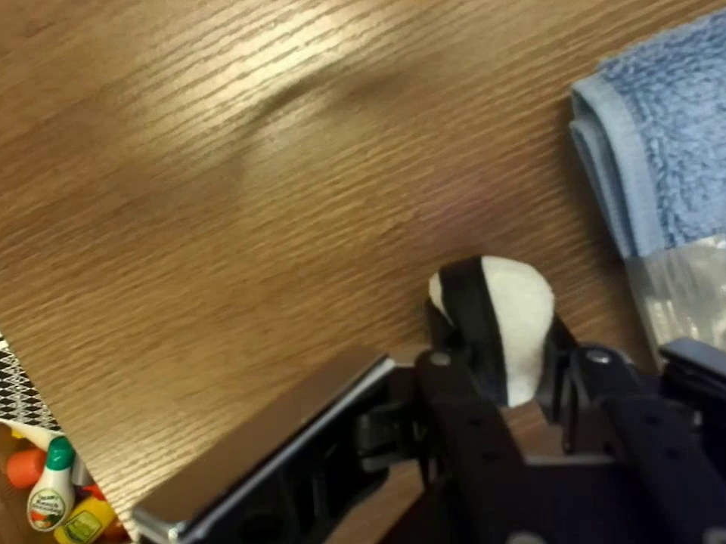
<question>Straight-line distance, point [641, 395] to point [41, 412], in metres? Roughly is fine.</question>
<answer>Estimated: 0.90 meters.</answer>
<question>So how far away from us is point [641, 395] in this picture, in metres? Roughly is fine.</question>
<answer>0.10 meters.</answer>
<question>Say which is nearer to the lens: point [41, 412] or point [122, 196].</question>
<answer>Going with point [122, 196].</answer>
